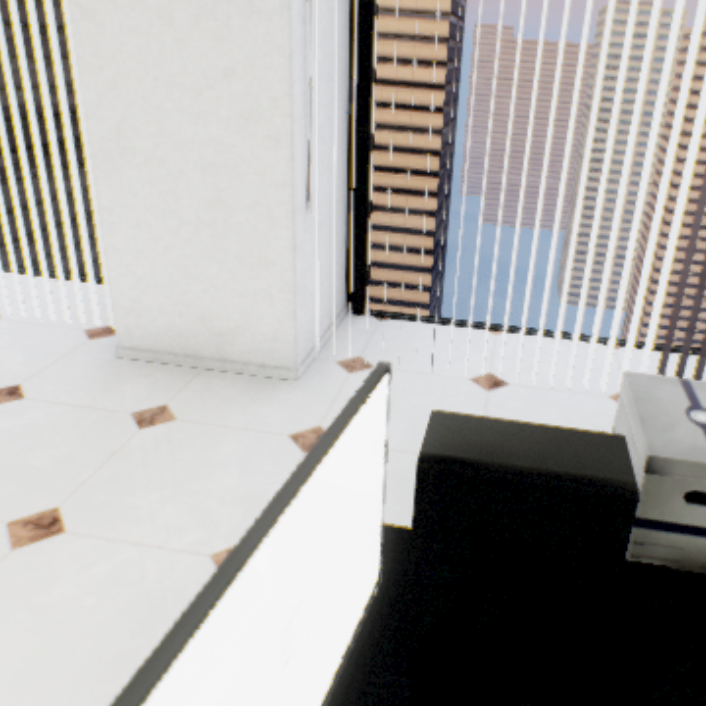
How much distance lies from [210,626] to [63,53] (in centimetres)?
8785

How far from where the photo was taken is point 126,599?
2.11 meters

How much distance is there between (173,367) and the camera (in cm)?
349

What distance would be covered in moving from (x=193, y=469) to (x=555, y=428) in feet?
6.61

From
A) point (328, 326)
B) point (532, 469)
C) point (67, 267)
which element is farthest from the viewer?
point (67, 267)

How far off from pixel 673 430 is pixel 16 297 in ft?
13.8

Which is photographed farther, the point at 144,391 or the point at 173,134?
the point at 144,391

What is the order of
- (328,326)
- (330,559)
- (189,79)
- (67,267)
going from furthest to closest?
(67,267), (328,326), (189,79), (330,559)

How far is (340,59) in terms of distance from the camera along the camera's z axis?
3.35 m

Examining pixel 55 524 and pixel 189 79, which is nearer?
pixel 55 524

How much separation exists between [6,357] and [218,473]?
1.62 metres

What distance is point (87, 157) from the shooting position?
267 ft

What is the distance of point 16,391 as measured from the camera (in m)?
3.27

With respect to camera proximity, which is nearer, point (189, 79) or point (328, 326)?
point (189, 79)

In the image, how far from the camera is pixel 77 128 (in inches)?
3104

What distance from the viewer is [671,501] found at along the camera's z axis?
3.95 ft

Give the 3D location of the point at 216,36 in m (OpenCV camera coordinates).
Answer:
(-0.56, -1.36, 2.73)

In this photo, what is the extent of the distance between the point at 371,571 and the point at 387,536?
16.0 inches

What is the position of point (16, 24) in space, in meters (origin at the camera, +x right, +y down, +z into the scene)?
(-33.62, -33.70, 68.15)

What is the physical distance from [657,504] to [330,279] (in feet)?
8.96

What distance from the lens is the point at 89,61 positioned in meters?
2.94

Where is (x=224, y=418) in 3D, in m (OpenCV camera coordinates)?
(-0.57, 0.30, 3.04)

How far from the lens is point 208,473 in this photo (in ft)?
8.76
